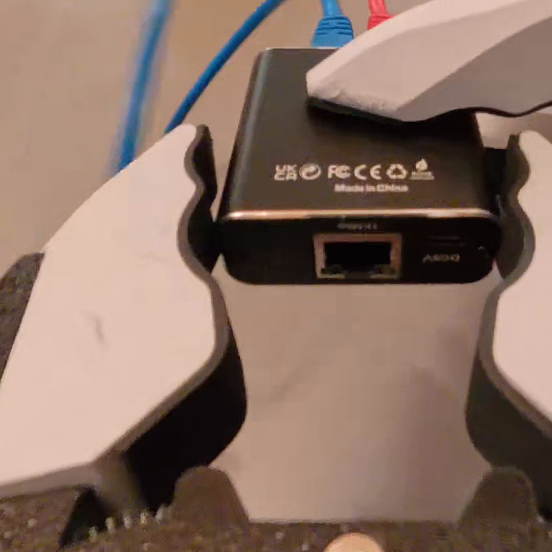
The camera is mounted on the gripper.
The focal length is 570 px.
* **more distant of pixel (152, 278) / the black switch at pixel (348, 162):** black switch at pixel (348, 162)
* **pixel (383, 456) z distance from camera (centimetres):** 24.3
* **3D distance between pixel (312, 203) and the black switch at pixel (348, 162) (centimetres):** 1.3
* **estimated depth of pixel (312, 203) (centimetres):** 10.4
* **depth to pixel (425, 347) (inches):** 10.3
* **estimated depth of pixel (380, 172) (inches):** 4.2
